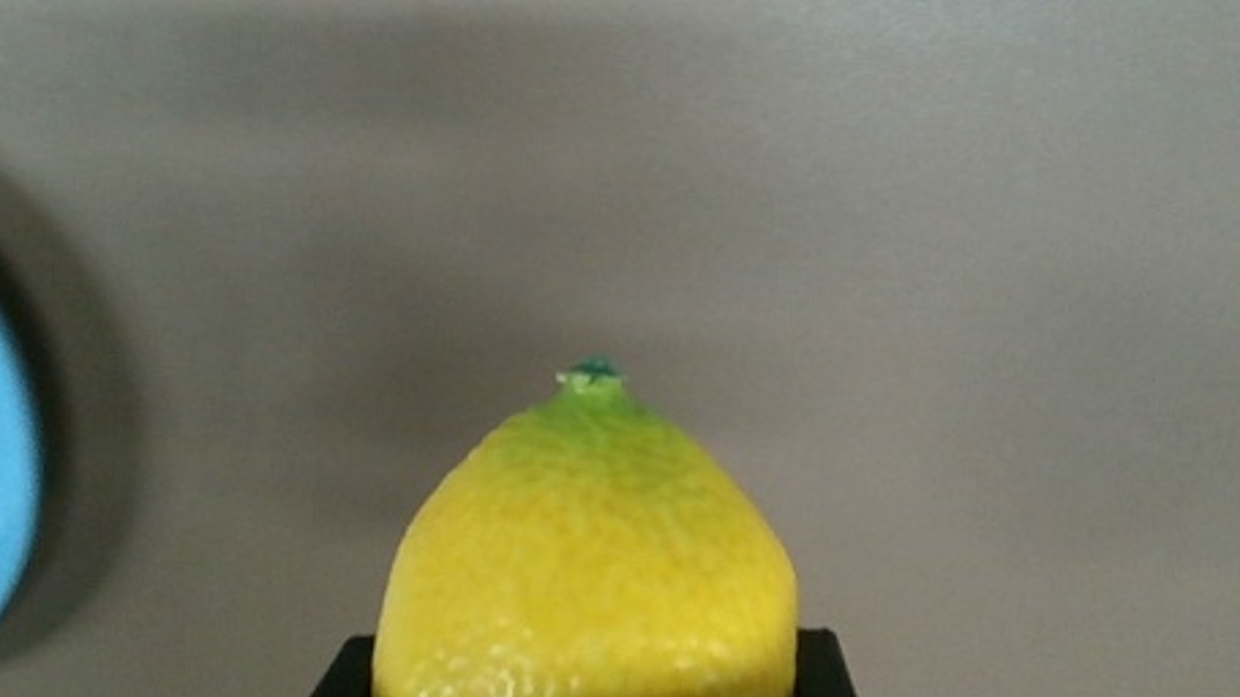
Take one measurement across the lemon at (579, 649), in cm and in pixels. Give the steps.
Physical size ≈ 5.3 cm
Edge pixels: (377, 649), (794, 649)
Apparent size = 794 − 377 = 417 px
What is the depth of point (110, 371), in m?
0.318
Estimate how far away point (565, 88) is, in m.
0.294
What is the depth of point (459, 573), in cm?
12.9
